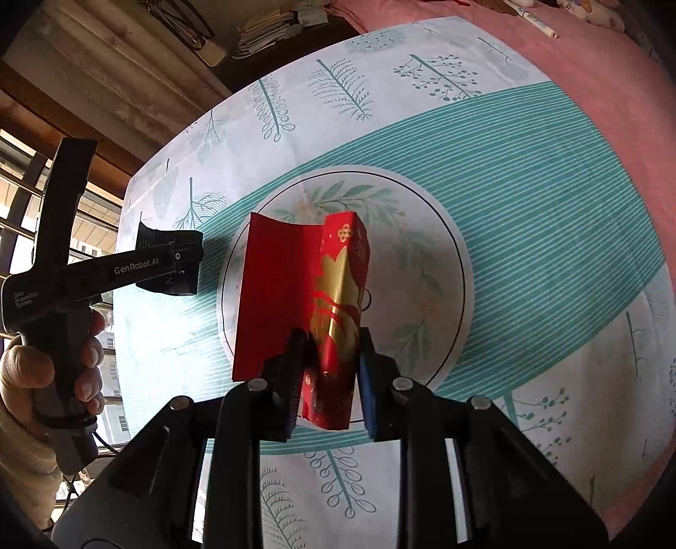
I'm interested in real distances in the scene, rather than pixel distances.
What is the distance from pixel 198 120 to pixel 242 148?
0.17 metres

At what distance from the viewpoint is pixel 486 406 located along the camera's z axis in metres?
0.06

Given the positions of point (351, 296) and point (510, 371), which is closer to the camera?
point (351, 296)

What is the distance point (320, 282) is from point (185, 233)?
156 mm

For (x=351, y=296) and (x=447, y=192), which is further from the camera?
(x=447, y=192)

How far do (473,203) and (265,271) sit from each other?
15.2cm

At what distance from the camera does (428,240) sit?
0.17 meters

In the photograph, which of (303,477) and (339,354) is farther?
(303,477)

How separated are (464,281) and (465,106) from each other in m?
0.17

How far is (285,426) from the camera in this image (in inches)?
2.64

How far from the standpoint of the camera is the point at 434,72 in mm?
219

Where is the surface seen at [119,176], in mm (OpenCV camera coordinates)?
(-668, -289, 586)

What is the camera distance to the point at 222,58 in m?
0.70

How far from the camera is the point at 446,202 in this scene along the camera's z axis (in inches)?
6.96

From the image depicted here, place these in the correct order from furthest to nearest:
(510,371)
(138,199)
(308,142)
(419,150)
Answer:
(138,199), (308,142), (419,150), (510,371)

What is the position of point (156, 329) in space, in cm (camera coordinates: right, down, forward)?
(-20.0, 7.0, 24.7)

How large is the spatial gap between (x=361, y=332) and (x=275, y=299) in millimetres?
46

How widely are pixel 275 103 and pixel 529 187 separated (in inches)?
11.53

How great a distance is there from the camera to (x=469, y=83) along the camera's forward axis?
201 millimetres

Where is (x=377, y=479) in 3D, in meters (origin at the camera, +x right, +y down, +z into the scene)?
(0.033, 0.152, 0.141)

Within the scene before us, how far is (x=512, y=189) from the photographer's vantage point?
0.16 meters

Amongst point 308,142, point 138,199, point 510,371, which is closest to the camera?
point 510,371

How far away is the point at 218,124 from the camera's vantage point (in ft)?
1.02
